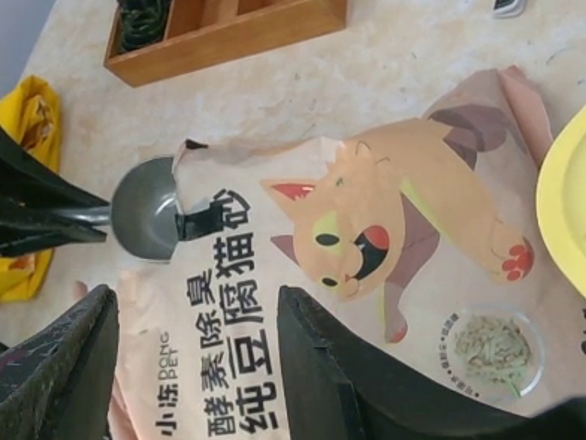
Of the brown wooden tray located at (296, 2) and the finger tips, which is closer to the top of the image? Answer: The brown wooden tray located at (296, 2)
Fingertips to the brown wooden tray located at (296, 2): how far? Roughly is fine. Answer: About 41 cm
